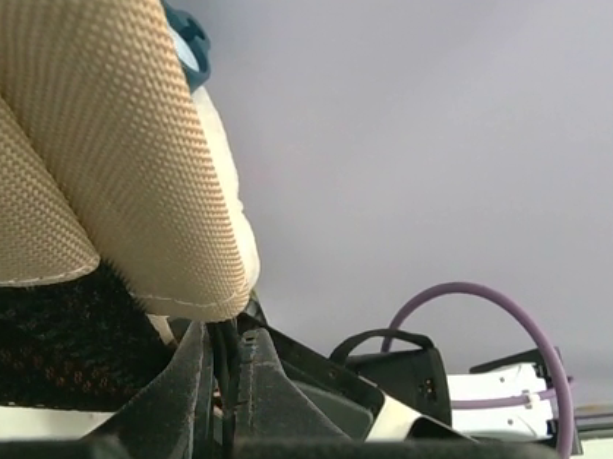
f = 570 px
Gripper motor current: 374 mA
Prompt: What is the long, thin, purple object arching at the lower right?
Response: It is a cable.

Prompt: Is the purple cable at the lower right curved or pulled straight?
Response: The purple cable is curved in a loop.

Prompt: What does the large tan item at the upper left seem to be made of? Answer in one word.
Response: Fabric

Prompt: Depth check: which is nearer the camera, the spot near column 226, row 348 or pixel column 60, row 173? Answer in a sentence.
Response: Pretty sure it's pixel column 60, row 173.

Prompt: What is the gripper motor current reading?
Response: The gripper motor current is 374 mA.

